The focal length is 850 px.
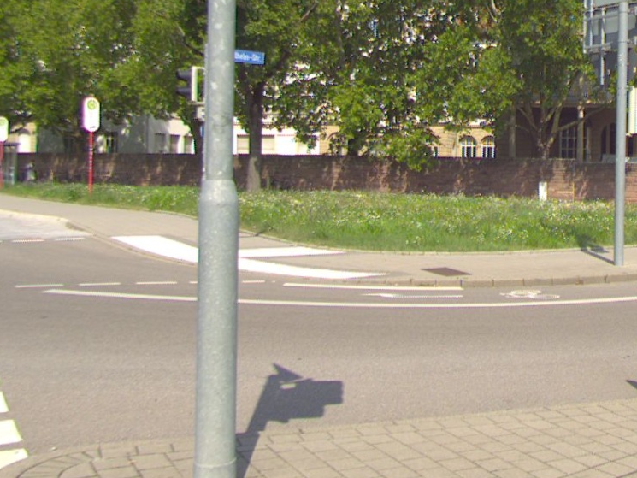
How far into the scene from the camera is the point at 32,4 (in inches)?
2012

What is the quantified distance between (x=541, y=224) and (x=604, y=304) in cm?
844

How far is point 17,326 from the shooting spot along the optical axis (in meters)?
8.65

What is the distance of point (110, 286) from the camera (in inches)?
446

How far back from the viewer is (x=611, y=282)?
12.7 metres

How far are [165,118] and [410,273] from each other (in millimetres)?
67835

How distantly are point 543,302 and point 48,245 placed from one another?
8.92 metres

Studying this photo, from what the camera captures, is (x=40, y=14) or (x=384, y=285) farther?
(x=40, y=14)

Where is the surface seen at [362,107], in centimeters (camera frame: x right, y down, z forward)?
(234, -657, 4431)

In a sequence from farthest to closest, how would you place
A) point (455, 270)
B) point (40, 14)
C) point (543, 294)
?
point (40, 14) > point (455, 270) > point (543, 294)

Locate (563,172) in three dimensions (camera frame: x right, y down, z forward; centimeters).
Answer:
(1275, -327, 4282)

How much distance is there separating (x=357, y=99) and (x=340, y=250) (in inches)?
1147

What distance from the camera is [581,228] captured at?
61.4 feet

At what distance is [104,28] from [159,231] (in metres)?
36.1

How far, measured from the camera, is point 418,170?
1828 inches

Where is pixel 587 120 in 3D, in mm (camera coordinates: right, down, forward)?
(17164, -7261, 52059)

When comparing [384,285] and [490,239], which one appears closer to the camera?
[384,285]

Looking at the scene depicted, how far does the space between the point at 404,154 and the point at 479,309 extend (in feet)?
115

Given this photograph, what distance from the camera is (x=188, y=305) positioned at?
10.0m

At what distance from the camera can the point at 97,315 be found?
365 inches

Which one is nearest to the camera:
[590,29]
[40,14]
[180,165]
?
[590,29]

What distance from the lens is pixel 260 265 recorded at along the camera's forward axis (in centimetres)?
1393

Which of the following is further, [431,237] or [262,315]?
[431,237]
